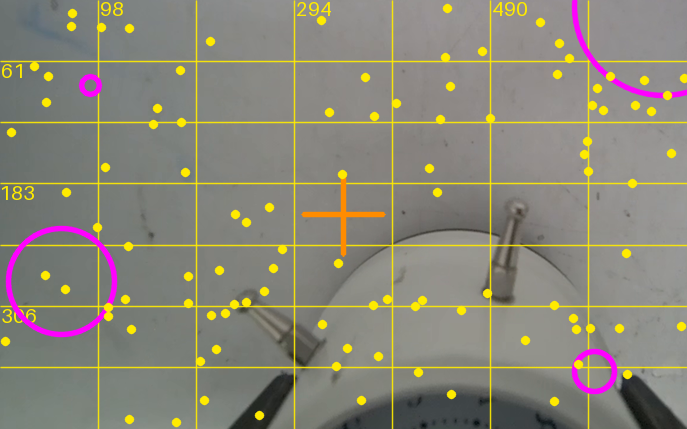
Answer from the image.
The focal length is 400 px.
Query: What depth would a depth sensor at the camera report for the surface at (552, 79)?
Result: 10.0 centimetres.
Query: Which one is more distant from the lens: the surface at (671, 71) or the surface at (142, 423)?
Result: The surface at (142, 423).
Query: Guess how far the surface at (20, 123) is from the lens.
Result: 12.7 centimetres.
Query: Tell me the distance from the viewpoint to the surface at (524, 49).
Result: 10.0 centimetres.
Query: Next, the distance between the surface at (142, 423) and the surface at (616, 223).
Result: 14.3 centimetres.
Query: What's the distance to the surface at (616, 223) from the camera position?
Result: 10.3 centimetres.
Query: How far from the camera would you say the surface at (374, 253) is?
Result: 11.6 centimetres.
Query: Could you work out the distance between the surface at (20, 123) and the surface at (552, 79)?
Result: 14.2 centimetres.
